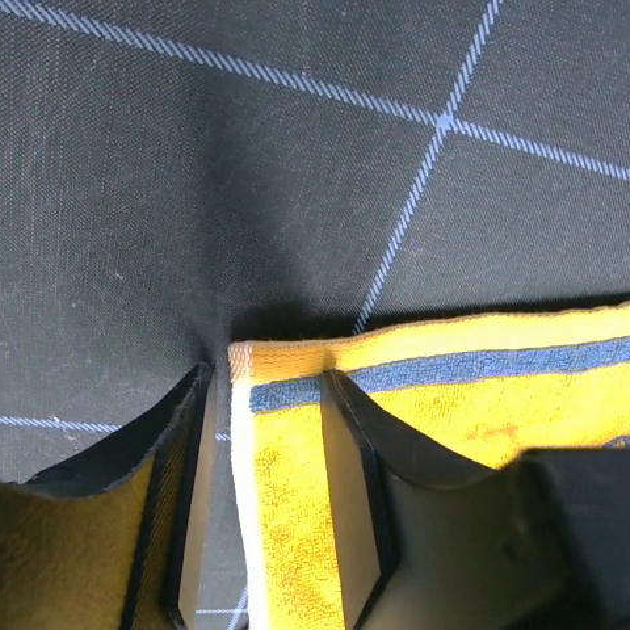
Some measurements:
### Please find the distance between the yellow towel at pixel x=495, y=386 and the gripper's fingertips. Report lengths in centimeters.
7.3

